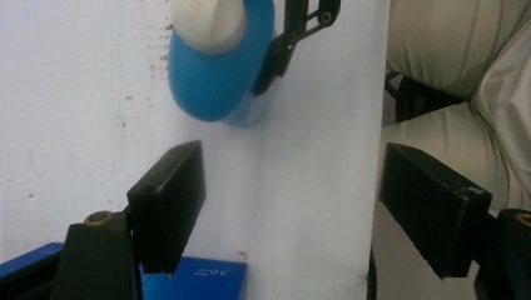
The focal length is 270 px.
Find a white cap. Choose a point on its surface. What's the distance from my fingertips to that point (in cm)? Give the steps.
Where the fingertips would meet: pixel (290, 165), depth ~ 11.2 cm
White cap: pixel (209, 21), depth ~ 11.1 cm
Forward = object depth - fingertip depth = 11.1 - 11.2 = -0.1 cm
Right of the fingertips ~ -3.3 cm
Down from the fingertips ~ -5.9 cm
Total distance = sqrt(forward**2 + right**2 + down**2) = sqrt((-0.1)**2 + (-3.3)**2 + (-5.9)**2) = 6.8 cm
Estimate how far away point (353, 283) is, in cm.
31.2
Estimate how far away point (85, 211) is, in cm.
32.5
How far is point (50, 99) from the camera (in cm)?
31.7
